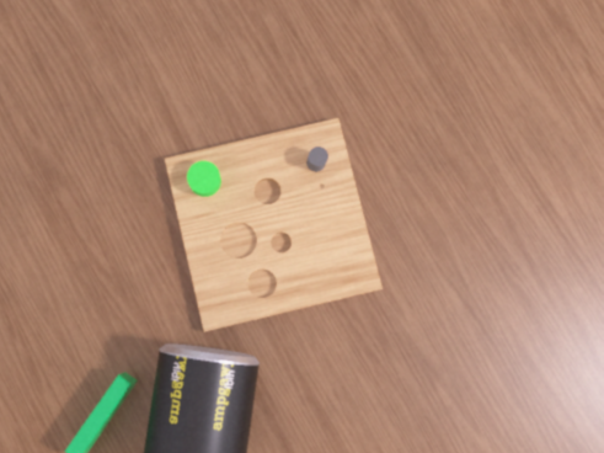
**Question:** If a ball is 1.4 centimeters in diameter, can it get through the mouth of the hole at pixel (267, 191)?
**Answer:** yes

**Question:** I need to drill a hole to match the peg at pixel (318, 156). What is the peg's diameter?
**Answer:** 1.5 centimeters

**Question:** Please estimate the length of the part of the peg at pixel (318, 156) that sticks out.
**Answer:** 2.2 centimeters

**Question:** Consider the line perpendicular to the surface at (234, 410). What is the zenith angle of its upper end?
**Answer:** 41 degrees

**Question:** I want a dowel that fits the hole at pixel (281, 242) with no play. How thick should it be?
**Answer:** 1.7 centimeters

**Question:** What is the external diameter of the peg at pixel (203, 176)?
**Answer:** 2.5 centimeters

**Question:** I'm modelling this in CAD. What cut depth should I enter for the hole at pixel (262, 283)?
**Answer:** 0.6 centimeters

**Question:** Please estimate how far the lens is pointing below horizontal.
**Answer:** 81 degrees

